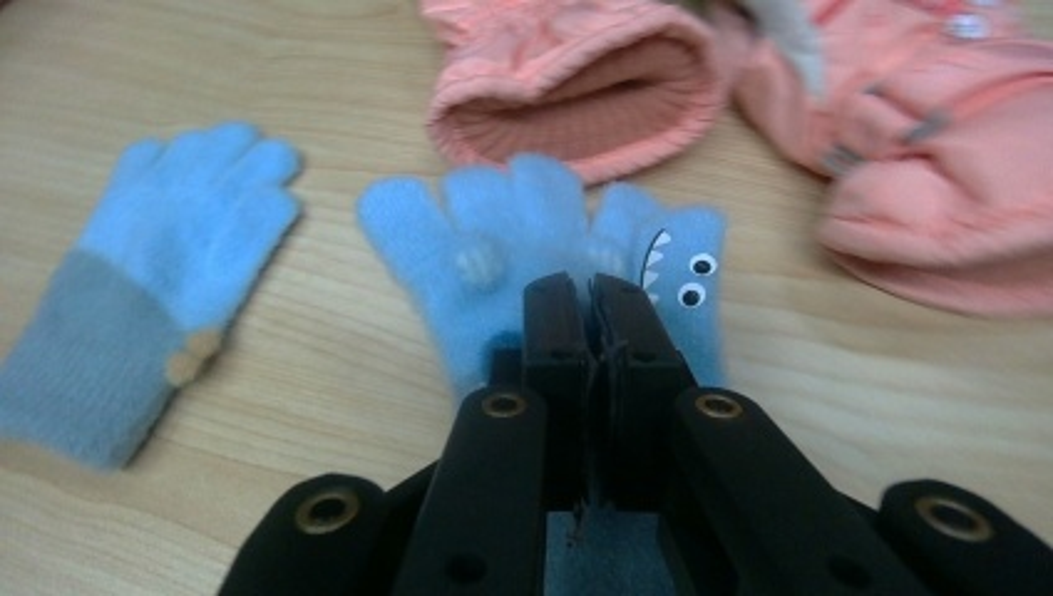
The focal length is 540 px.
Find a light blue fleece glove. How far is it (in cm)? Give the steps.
Location: (194, 212)
Edge pixels: (59, 451), (243, 124)
Size in the image = √((243 − 59)² + (451 − 124)²) = 375 px
Actual size ≈ 13.5 cm
Distance from the camera = focal length × actual size ÷ size in the image = 540 × 13.5 ÷ 375 = 19.4 cm
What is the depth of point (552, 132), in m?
0.179
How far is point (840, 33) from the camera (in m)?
0.168
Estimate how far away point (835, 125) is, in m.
0.164
